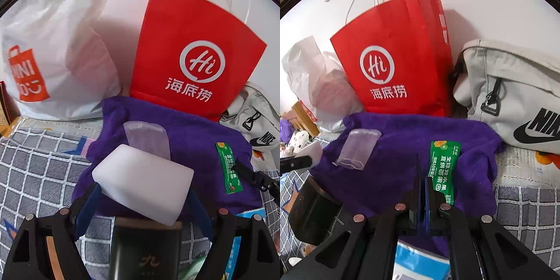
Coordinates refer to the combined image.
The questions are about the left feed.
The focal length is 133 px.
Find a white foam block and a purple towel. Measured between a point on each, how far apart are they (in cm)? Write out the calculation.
White foam block: at (141, 179), depth ≈ 10.6 cm
Purple towel: at (199, 146), depth ≈ 27.3 cm
Gap in the image plane ≈ 12.9 cm
Depth gap = 27.3 - 10.6 = 16.7 cm
Straight-line distance = sqrt(gap in the image plane^2 + depth gap^2) = sqrt(12.9^2 + 16.7^2) = 21.1 cm
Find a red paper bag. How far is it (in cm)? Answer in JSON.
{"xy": [197, 65], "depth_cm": 18.2}
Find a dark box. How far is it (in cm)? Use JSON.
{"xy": [145, 252], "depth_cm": 10.7}
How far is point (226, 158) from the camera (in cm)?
26.6
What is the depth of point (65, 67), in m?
0.12
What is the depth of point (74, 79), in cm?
14.4
